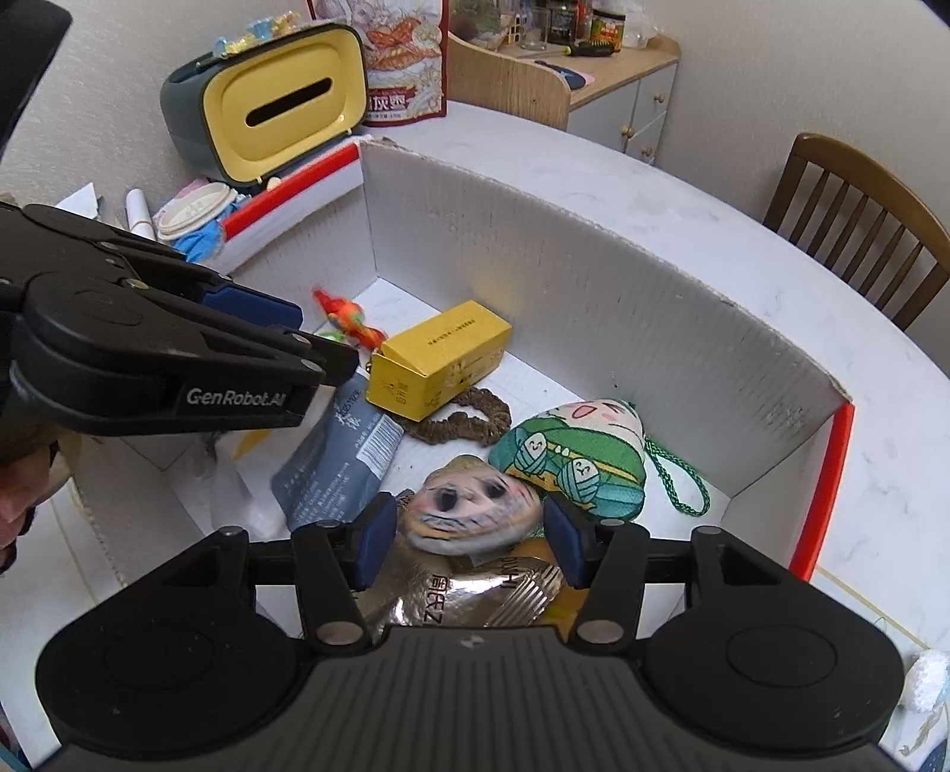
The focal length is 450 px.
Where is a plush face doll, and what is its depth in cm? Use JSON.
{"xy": [472, 511], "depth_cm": 15.9}
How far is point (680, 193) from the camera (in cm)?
37.6
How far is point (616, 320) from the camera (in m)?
0.20
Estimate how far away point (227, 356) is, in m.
0.09
